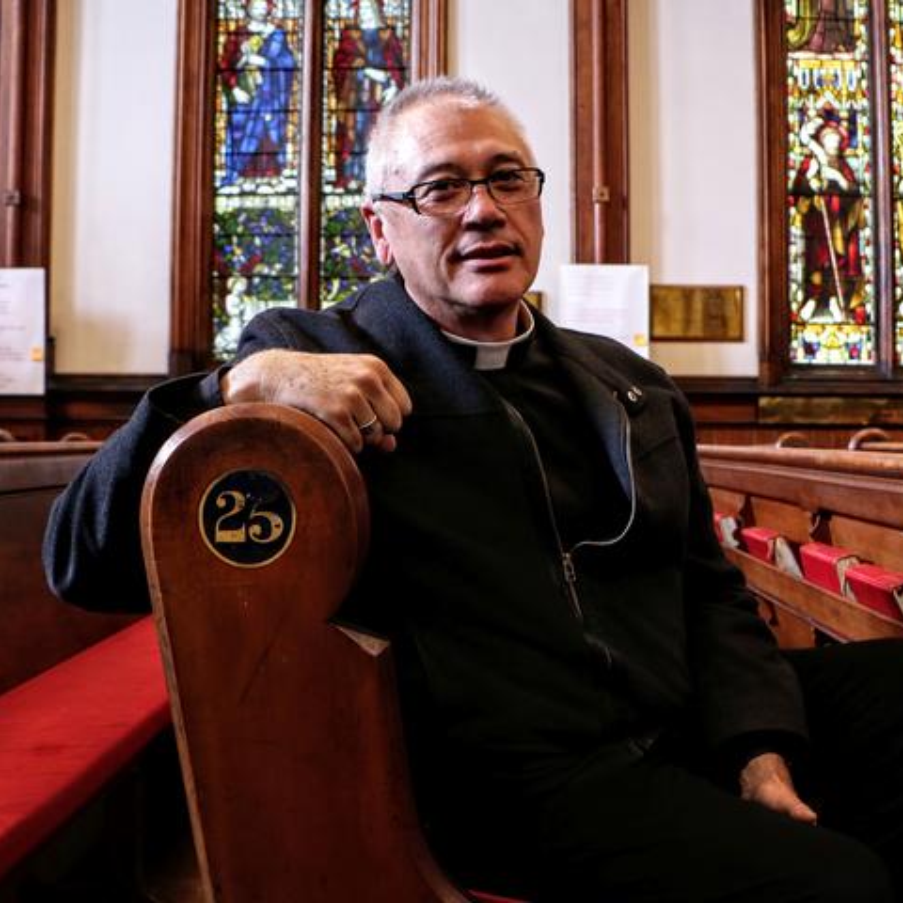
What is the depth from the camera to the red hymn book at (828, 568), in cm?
179.3
